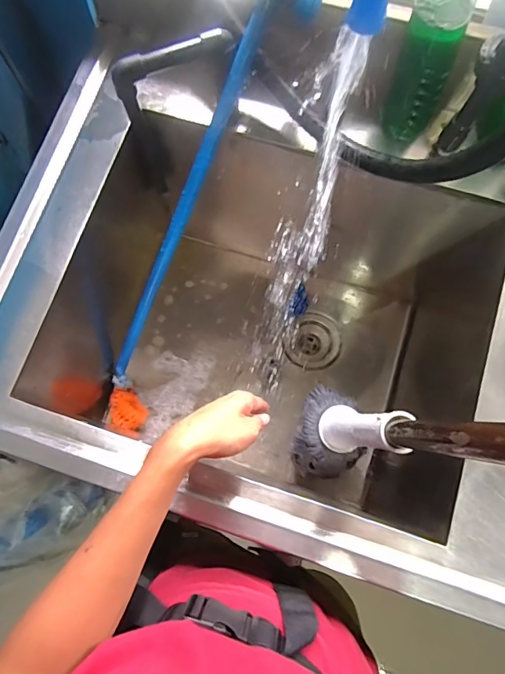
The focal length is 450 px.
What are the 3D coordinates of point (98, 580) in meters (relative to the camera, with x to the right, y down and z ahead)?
(-0.123, 0.194, 0.342)

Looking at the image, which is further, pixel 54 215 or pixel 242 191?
pixel 242 191

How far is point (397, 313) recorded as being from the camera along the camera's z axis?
3.061ft

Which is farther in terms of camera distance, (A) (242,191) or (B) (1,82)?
(A) (242,191)

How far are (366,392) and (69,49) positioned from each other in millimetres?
767

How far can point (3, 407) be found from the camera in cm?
49.8

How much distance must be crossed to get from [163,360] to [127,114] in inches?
17.25

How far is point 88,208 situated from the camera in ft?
1.871

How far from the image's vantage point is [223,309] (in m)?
0.873

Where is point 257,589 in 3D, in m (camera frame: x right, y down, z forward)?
(0.005, 0.262, 0.454)

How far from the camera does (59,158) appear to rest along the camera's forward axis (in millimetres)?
584

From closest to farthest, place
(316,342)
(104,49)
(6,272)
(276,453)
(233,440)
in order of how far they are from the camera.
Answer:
(233,440), (6,272), (104,49), (276,453), (316,342)

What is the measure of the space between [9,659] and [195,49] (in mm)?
635

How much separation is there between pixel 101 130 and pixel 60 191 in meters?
0.105

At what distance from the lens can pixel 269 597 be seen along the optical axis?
0.438 metres

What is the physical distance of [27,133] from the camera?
30.59 inches

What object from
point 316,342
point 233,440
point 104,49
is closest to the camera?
point 233,440

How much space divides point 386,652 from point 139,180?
1822 millimetres

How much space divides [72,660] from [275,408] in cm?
57.6

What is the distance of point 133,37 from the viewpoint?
640 millimetres

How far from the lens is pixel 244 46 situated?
0.535m

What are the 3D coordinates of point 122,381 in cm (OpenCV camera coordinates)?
(-24.5, 8.4, 82.3)

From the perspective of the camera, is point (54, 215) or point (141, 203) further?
point (141, 203)
